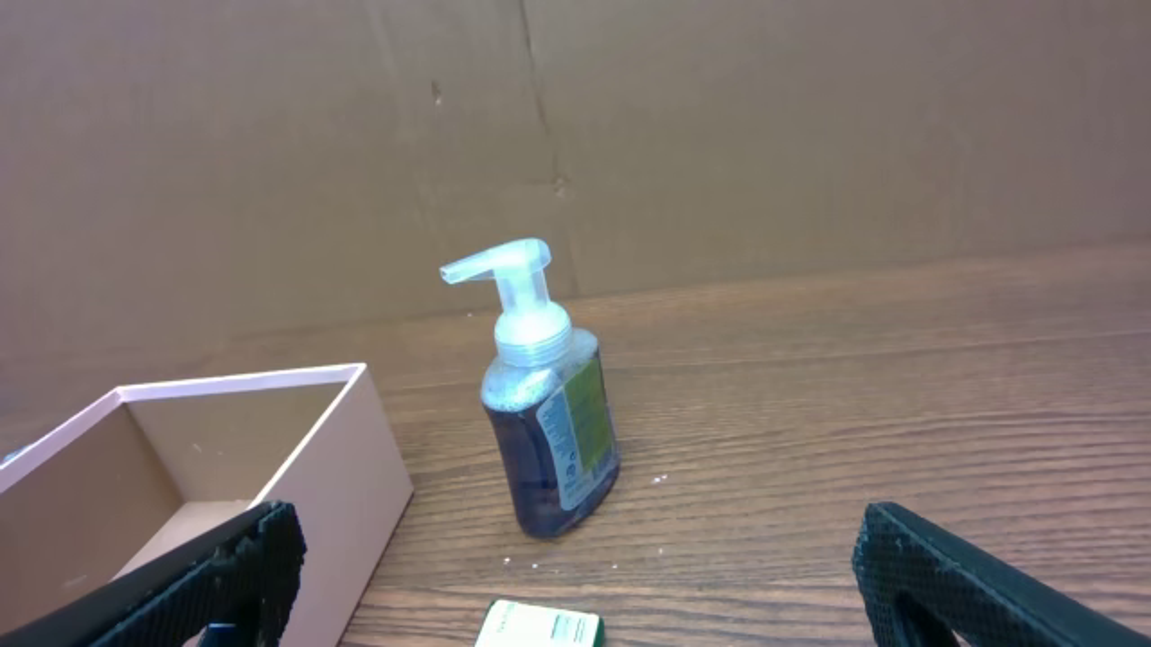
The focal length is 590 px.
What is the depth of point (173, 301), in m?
0.720
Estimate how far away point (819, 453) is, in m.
0.364
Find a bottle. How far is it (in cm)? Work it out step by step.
Location: (542, 392)
Edge pixels: (485, 404), (600, 368)
Apparent size = √((600 − 485)² + (404 − 368)²) = 121 px
Real size ≈ 6.9 cm
Distance = focal length × real size ÷ apparent size = 590 × 6.9 ÷ 121 = 33.6 cm
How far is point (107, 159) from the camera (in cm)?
64.1
